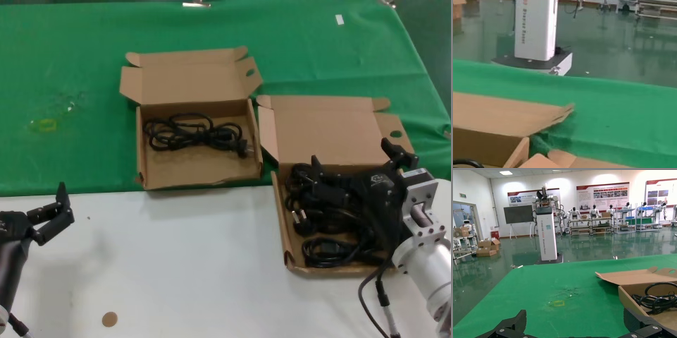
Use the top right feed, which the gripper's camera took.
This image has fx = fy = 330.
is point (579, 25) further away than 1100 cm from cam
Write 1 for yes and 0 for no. 0
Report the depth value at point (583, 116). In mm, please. Roughly 640 mm.
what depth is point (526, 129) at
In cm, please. About 51.1 cm.
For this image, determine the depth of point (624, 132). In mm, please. Estimated at 585 mm.
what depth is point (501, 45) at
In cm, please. Point (501, 45) sits about 408.1 cm away.
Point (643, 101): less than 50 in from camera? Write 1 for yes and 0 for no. 1
